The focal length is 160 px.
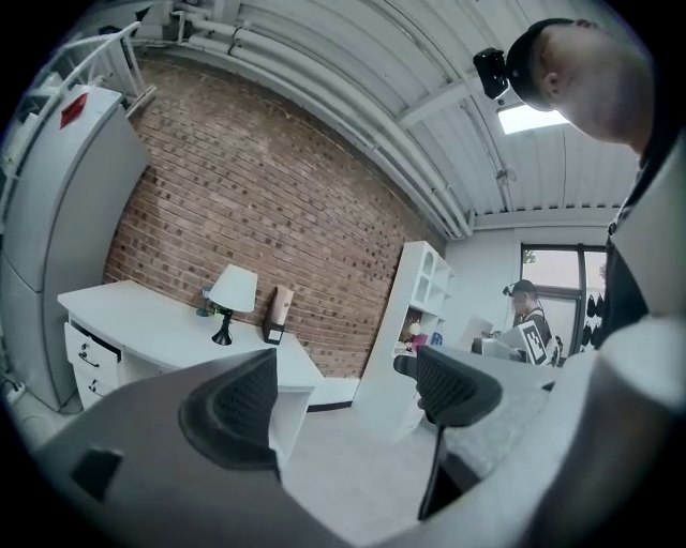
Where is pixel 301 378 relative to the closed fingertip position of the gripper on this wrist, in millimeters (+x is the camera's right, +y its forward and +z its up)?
(-195, 504, -419)

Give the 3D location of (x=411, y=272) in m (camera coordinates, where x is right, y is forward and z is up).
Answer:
(0.629, 1.472, -0.024)

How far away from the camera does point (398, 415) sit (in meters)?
1.043

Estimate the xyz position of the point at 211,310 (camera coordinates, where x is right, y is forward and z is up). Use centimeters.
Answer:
(-83.0, 82.8, -25.7)

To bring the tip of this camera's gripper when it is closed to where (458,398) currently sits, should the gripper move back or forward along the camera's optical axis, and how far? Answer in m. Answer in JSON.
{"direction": "back", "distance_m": 0.064}

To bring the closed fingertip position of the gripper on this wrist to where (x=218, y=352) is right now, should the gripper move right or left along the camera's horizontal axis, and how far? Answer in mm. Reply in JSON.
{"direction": "left", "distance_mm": 527}

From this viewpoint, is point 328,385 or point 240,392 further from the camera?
point 328,385

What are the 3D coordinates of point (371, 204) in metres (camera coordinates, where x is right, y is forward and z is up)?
(0.253, 1.468, 0.620)

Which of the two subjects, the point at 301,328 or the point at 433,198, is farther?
the point at 433,198

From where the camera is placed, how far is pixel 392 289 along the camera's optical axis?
1.577 meters

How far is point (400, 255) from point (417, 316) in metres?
0.798

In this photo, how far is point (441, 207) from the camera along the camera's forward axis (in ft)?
5.510

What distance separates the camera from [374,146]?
1257mm

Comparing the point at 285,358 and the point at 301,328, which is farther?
the point at 301,328

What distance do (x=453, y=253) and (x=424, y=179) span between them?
1.295 m

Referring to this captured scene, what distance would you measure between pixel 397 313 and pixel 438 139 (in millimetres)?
1782

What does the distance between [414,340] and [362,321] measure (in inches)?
31.36

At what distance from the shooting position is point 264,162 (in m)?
0.941

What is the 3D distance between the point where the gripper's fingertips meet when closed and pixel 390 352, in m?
1.471

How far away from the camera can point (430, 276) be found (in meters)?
1.520

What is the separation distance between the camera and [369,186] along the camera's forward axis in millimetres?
1447

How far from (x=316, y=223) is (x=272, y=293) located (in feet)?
1.993

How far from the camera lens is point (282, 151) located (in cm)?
99.8

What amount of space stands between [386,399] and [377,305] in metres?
0.888

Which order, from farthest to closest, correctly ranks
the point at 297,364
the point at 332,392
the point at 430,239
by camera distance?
1. the point at 430,239
2. the point at 332,392
3. the point at 297,364

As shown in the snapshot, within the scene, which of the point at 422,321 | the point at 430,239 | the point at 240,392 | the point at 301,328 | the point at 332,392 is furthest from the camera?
the point at 430,239

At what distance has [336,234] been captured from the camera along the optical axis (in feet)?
4.218
